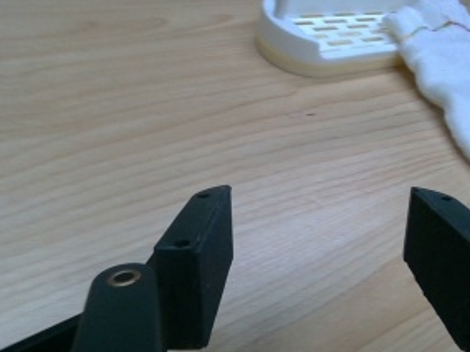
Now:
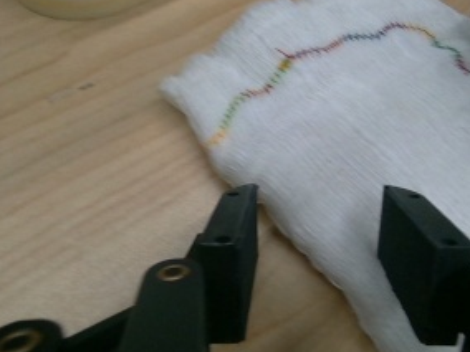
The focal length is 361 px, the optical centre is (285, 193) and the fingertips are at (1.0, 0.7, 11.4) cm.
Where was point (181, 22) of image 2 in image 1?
[363, 92]
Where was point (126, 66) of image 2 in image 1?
[333, 109]
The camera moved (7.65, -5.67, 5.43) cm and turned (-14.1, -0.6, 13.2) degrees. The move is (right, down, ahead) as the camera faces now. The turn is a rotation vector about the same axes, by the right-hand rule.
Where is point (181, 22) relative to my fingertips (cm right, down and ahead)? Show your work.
Same point in image 1: (363, 92)
Lens distortion: small
With the camera's turn undone = (363, 92) rotated by (14.1, 0.6, -13.2) degrees = (337, -31)
Disparity in x = 337 - 181 = 156 px
Pixels from centre = 337 - 285 = 52 px
Depth = (focal length * move right - pixels from centre * move ahead) / disparity = (361 * 7.65 - 52 * 5.43) / 156 = (2761.65 - 282.36) / 156 = 2479.29 / 156 = 15.9 cm
Right of the camera = (x - centre x) * depth / focal length = (181 - 285) * 15.9 / 361 = -4.6 cm
Down from the camera = (y - centre y) * depth / focal length = (22 - 193) * 15.9 / 361 = -7.5 cm
Offset = (right, down, depth) - fingertips = (-4.6, -7.5, 15.9) - (1.0, 0.7, 11.4) = (-5.6, -8.2, 4.5) cm
Between the fingers? no
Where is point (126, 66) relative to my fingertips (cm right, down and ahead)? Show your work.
Same point in image 1: (333, 109)
Lens distortion: small
With the camera's turn undone = (333, 109) rotated by (14.1, 0.6, -13.2) degrees = (308, -2)
Disparity in x = 308 - 126 = 182 px
Pixels from centre = 308 - 285 = 23 px
Depth = (focal length * move right - pixels from centre * move ahead) / disparity = (361 * 7.65 - 23 * 5.43) / 182 = (2761.65 - 124.89) / 182 = 2636.76 / 182 = 14.5 cm
Right of the camera = (x - centre x) * depth / focal length = (126 - 285) * 14.5 / 361 = -6.4 cm
Down from the camera = (y - centre y) * depth / focal length = (66 - 193) * 14.5 / 361 = -5.1 cm
Offset = (right, down, depth) - fingertips = (-6.4, -5.1, 14.5) - (1.0, 0.7, 11.4) = (-7.4, -5.8, 3.1) cm
Between the fingers? no
